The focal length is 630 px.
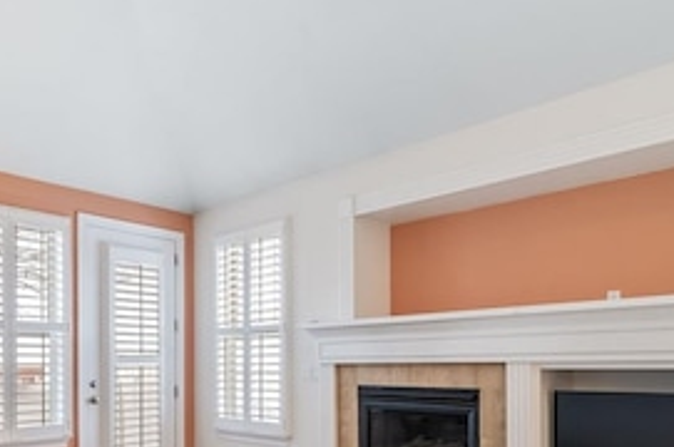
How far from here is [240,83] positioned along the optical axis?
4.42 metres

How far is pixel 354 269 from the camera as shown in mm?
4702

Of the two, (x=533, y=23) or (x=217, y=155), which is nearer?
(x=533, y=23)

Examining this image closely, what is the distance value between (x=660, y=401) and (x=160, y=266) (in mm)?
4140

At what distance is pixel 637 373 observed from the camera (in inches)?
144

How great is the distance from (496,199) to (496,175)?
42cm

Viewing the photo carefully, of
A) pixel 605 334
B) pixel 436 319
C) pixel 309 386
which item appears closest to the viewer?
pixel 605 334

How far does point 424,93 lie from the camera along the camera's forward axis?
4.09m

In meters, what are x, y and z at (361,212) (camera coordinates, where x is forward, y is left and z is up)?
(4.72, -0.17, 0.04)

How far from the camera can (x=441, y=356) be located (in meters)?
3.97

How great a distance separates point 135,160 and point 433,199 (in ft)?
7.95

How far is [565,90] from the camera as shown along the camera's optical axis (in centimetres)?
382

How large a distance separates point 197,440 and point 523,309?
3.49 metres

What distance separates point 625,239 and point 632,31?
117 centimetres

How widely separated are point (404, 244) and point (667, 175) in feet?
6.03

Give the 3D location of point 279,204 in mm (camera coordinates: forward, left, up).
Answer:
(5302, 492, 108)

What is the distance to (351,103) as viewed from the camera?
431 cm

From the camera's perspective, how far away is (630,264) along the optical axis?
3861mm

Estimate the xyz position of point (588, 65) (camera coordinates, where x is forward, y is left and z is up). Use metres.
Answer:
(3.65, -1.32, 0.79)

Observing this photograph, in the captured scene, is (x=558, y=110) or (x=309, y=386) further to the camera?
(x=309, y=386)

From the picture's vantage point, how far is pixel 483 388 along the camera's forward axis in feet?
12.4

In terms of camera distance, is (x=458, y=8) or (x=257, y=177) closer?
(x=458, y=8)

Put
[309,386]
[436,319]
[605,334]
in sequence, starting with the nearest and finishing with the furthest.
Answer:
1. [605,334]
2. [436,319]
3. [309,386]
